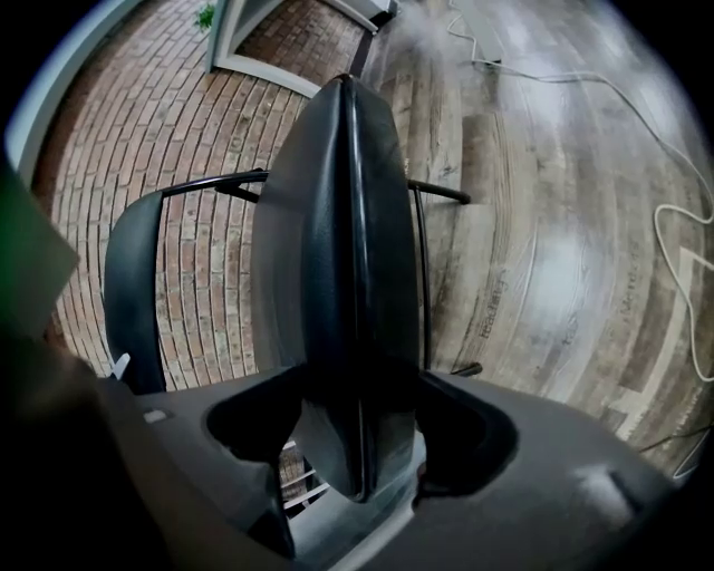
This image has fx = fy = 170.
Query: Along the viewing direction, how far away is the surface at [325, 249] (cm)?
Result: 8 cm
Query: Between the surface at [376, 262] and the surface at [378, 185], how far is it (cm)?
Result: 4 cm
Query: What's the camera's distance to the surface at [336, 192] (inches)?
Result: 3 in
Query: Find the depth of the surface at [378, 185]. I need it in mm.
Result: 86 mm
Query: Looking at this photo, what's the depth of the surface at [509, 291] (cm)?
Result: 31 cm
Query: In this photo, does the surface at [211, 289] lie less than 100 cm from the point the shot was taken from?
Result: yes
